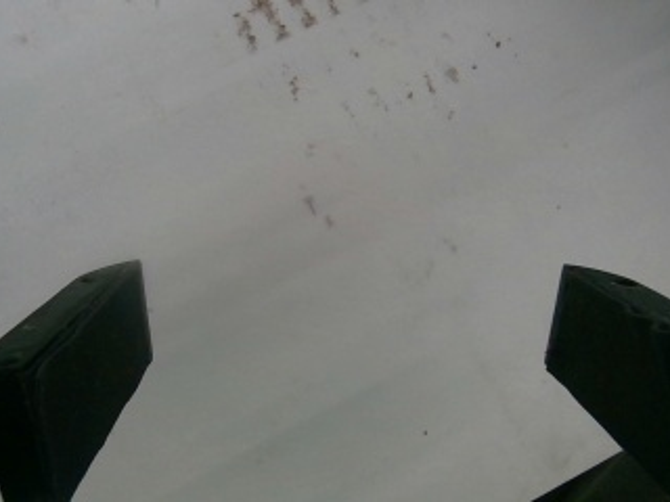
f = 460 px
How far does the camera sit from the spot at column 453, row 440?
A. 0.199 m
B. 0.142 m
A
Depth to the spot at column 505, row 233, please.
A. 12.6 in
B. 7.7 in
B
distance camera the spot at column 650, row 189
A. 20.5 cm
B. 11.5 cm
A
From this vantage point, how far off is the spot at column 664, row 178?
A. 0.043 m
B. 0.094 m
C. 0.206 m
C
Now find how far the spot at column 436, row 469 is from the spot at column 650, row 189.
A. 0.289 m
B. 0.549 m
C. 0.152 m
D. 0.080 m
C
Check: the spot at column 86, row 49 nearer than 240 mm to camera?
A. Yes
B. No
A
